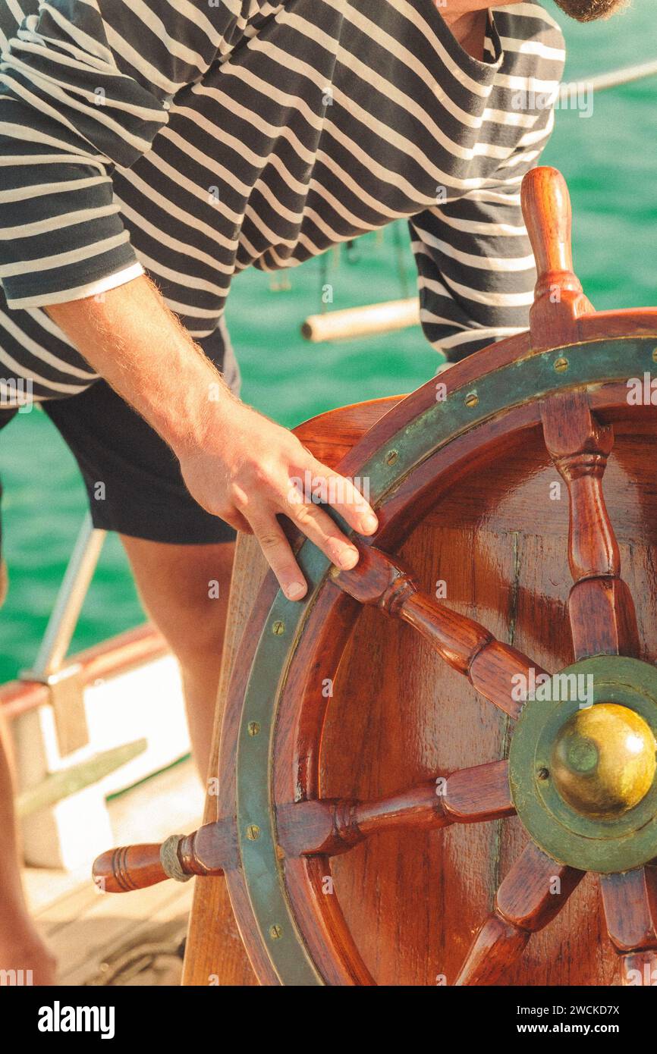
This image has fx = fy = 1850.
Operator: What's the range from the camera to the wooden wheel handle at (551,261)?
Robot: About 171 cm
Operator: wondering how long the wheel spoke at (589,530) is
Robot: About 23 cm
